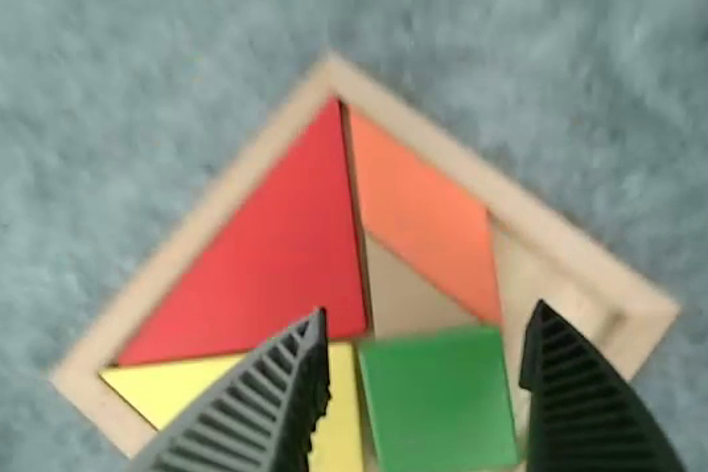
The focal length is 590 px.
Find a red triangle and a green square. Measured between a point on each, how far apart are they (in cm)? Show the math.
Red triangle: pixel (283, 259), depth ~ 16.6 cm
Green square: pixel (436, 388), depth ~ 15.1 cm
Gap in the image plane ~ 5.3 cm
Depth gap = 16.6 - 15.1 = 1.5 cm
Distance = sqrt(gap in the image plane**2 + depth gap**2) = sqrt(5.3**2 + 1.5**2) = 5.5 cm
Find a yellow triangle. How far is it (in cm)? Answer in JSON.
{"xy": [160, 390], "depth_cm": 16.1}
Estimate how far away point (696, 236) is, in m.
0.168
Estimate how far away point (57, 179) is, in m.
0.183
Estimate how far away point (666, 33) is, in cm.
17.9
